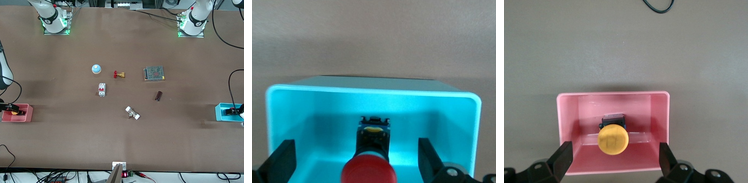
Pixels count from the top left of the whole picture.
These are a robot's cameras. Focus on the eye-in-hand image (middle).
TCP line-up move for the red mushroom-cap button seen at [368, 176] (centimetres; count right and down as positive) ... [0.9, 0.7]
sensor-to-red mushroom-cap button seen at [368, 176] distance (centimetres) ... 13.4
